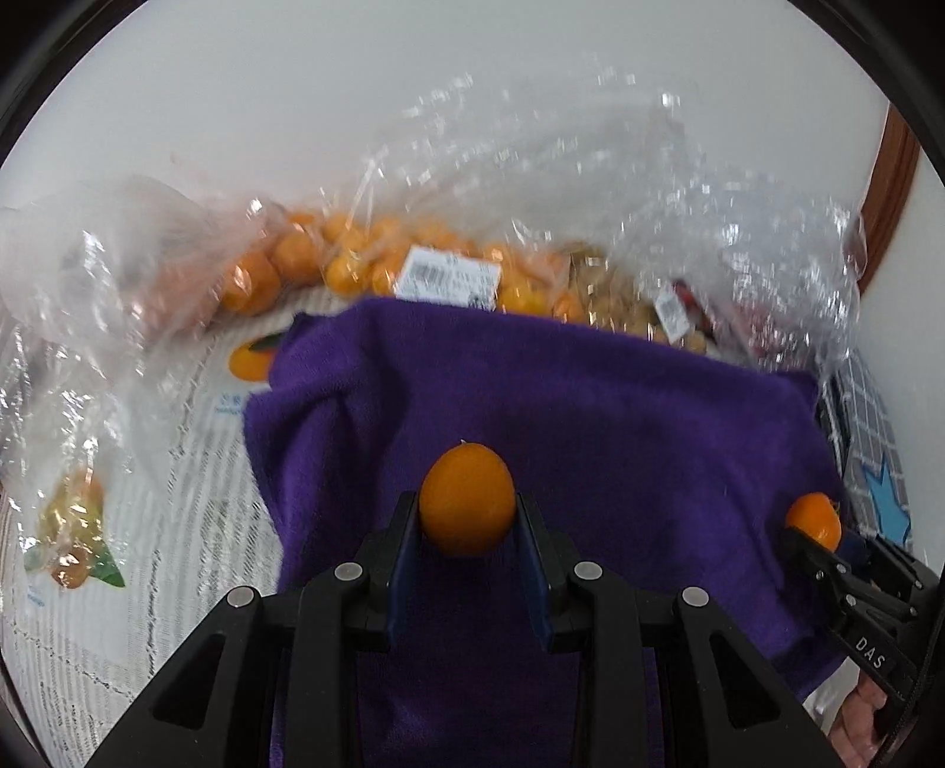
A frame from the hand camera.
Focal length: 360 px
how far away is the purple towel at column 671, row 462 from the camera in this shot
6.9 inches
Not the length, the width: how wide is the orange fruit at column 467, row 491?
1.2 inches
